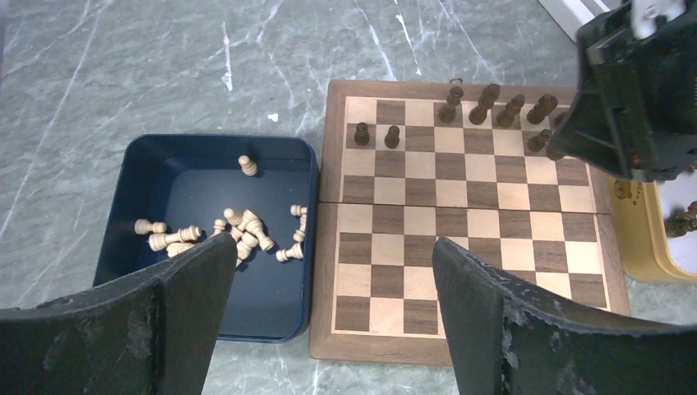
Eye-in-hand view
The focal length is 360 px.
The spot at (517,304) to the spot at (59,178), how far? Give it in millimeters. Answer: around 483 mm
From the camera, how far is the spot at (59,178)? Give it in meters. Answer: around 0.395 m
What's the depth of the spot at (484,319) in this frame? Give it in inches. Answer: around 3.6 in
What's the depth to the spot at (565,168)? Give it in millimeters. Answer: around 358 mm
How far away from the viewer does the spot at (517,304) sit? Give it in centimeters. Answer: around 7.8 cm
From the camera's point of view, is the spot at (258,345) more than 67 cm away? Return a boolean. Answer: false
